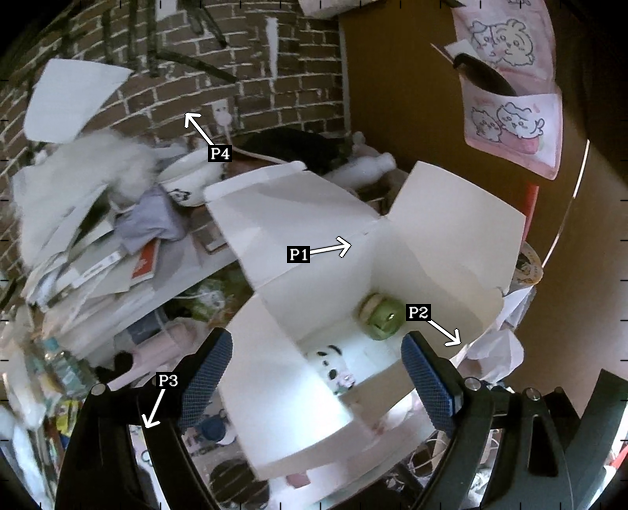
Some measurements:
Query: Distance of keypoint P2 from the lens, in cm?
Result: 21
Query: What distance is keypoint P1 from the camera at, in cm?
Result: 23
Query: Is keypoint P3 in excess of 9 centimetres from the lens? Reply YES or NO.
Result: NO.
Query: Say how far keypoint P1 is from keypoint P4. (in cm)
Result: 51
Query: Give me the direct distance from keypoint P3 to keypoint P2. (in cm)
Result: 26
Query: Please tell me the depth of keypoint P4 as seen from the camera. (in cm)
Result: 43
